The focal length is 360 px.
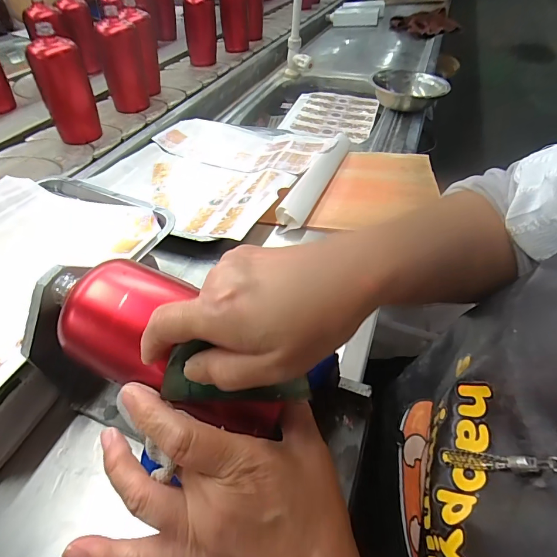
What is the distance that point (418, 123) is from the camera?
0.722m

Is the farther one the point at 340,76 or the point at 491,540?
the point at 340,76

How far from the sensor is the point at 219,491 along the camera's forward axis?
0.620 ft

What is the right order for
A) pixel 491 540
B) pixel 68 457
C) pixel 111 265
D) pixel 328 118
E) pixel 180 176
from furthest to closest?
pixel 328 118 > pixel 180 176 > pixel 68 457 > pixel 111 265 > pixel 491 540

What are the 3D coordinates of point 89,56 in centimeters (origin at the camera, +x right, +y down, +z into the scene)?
(-51.0, -60.0, 89.1)

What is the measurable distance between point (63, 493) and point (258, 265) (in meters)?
0.256

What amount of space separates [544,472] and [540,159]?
20.6 centimetres

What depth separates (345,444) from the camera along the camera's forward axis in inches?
11.80

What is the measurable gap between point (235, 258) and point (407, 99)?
2.318 feet

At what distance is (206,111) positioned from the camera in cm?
83.9

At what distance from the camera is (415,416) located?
0.331 m

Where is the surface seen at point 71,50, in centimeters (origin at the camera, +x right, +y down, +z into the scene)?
(-34.8, -38.4, 55.3)

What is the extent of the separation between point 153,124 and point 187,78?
0.328 m

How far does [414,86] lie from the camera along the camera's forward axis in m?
0.784

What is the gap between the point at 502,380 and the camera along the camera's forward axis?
202 millimetres

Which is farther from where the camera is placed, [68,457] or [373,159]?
[373,159]

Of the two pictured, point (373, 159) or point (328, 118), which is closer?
point (373, 159)

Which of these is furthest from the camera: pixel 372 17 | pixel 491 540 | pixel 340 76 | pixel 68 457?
pixel 372 17

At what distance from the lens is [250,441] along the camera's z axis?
0.203 metres

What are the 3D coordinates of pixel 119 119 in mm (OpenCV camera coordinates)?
(-343, -345, 728)

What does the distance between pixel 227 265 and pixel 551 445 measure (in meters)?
0.175

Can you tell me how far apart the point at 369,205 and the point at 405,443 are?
0.314m

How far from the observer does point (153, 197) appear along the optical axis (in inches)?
21.77
